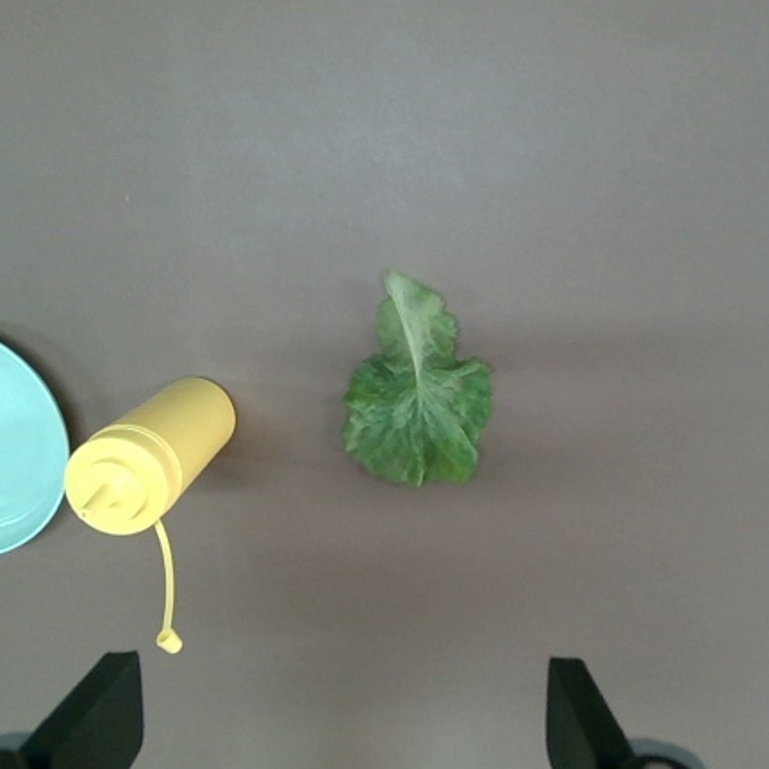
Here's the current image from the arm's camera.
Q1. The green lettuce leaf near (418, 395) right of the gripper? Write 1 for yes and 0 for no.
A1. 1

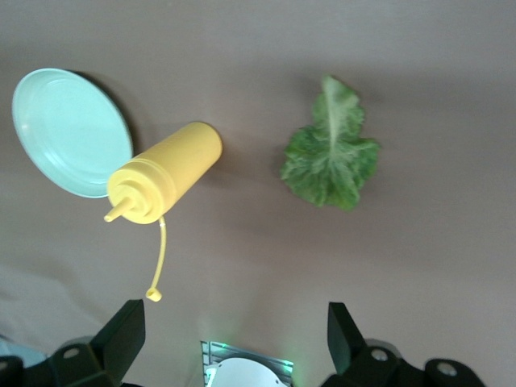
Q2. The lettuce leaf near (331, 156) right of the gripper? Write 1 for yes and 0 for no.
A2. 1

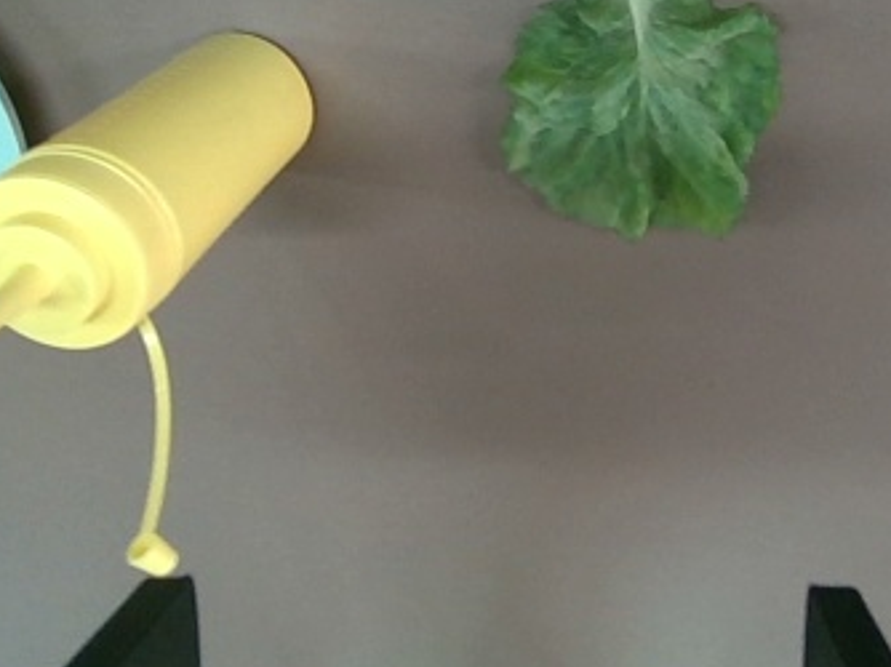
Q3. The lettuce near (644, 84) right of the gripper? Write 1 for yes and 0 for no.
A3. 1

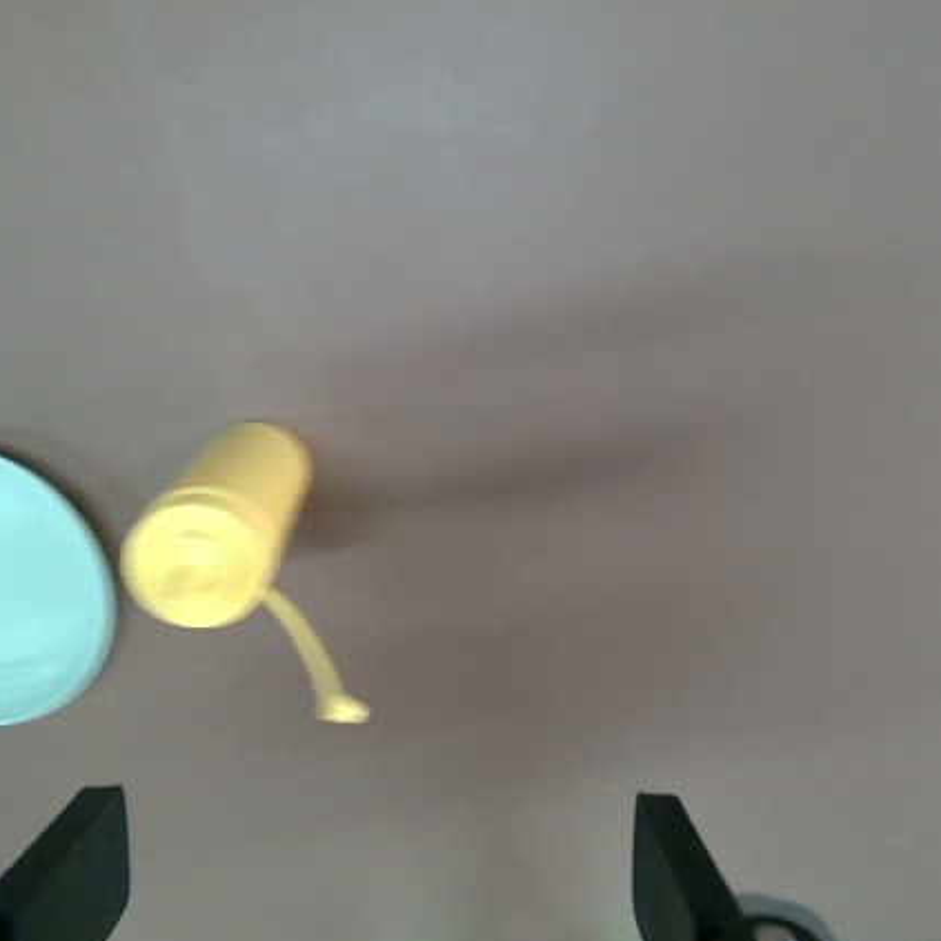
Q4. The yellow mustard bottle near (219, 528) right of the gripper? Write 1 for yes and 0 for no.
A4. 0

